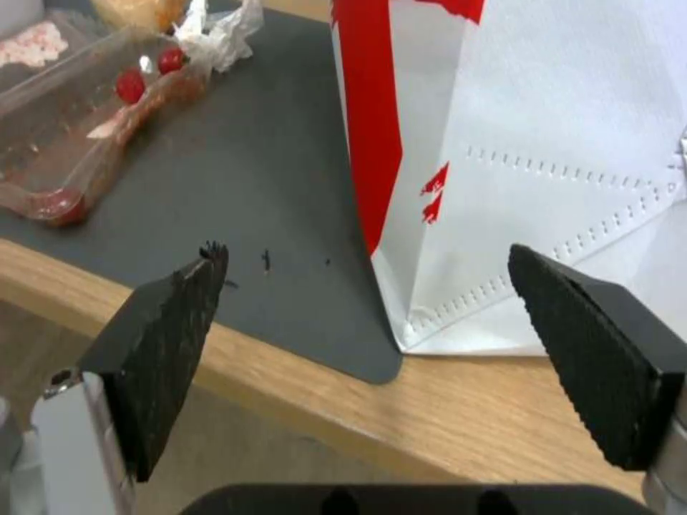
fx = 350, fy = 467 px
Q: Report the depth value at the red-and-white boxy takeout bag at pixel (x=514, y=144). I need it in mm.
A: Approximately 135 mm.
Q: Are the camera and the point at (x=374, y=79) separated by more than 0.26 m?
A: No.
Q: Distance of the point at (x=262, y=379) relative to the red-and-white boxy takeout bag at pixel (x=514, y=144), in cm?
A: Approximately 14.5 cm.
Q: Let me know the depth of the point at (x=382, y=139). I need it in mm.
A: Approximately 165 mm.
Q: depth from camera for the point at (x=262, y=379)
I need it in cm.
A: Approximately 18.3 cm.
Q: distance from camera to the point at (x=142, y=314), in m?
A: Approximately 0.081 m.
